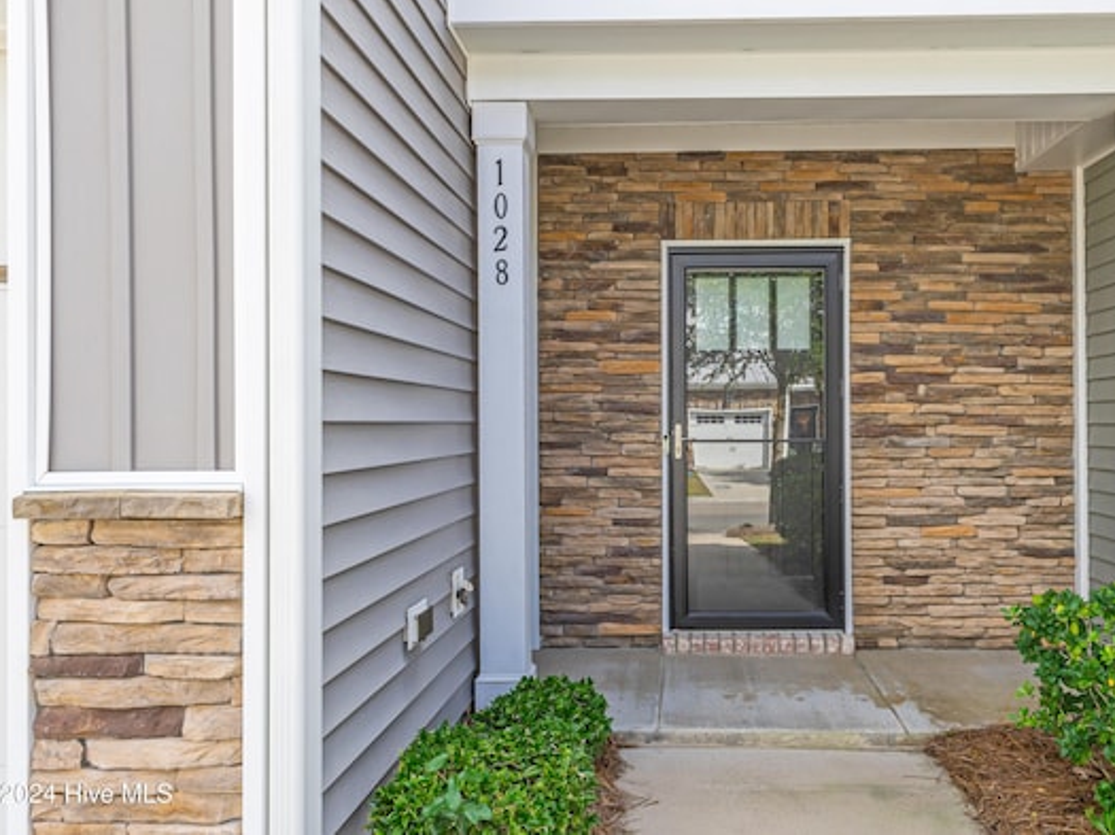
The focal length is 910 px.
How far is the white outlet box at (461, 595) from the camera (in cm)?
322.9
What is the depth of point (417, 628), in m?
2.708
